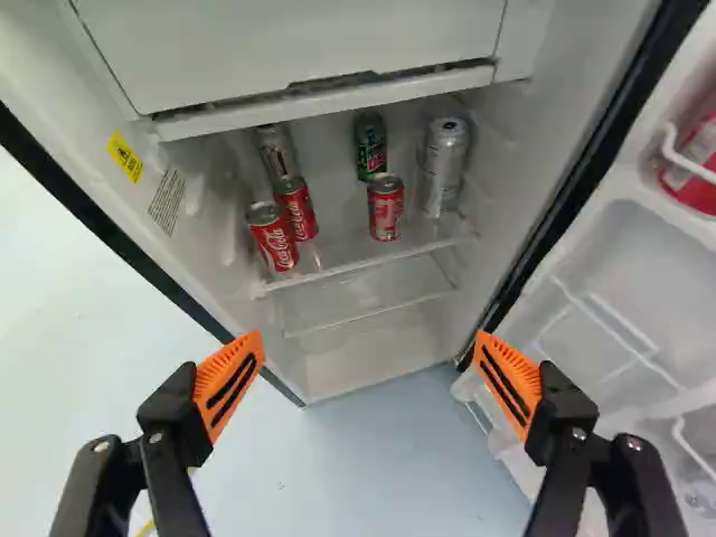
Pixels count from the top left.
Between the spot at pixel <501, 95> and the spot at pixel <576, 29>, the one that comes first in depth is the spot at pixel <576, 29>.
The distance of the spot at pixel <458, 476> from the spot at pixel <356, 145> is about 0.735 m.
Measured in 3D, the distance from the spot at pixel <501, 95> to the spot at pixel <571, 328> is 0.293 m.
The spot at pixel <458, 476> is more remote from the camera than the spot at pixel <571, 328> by 0.294 m.
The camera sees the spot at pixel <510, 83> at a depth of 0.315 m.
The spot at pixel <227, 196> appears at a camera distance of 0.417 m.
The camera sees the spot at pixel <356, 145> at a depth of 0.531 m.
